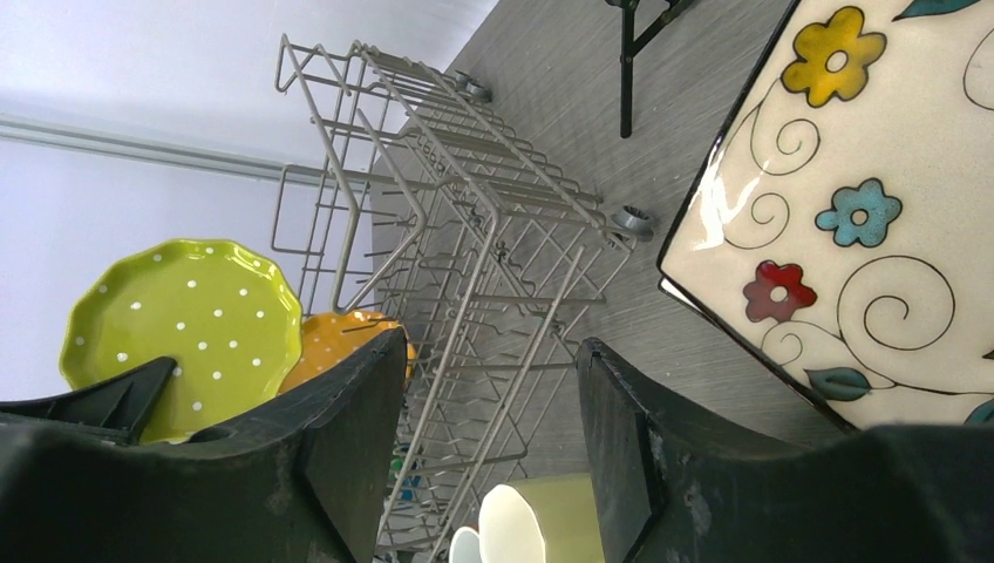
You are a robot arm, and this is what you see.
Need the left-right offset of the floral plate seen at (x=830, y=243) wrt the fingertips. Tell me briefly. Roughly 180 mm right for the floral plate seen at (x=830, y=243).
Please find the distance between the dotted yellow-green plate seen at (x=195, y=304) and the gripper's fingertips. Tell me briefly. The fingertips are 436 mm from the dotted yellow-green plate seen at (x=195, y=304).
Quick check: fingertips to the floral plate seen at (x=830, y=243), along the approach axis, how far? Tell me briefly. That'd be 107 mm.
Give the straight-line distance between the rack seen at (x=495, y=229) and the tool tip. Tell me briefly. I estimate 151 mm.
